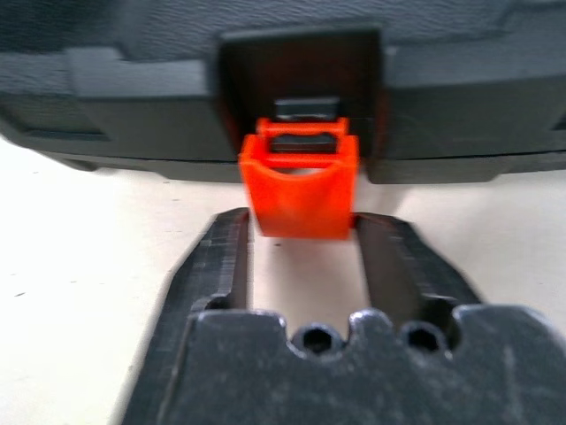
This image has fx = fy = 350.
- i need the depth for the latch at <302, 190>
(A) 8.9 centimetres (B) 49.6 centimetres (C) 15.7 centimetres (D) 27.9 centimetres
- A
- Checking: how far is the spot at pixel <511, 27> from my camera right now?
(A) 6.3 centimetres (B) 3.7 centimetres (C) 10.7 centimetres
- A
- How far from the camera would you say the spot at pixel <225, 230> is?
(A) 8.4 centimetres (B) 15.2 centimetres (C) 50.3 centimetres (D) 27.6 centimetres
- A
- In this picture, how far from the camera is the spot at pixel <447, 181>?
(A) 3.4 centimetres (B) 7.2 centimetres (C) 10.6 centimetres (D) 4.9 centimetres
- C
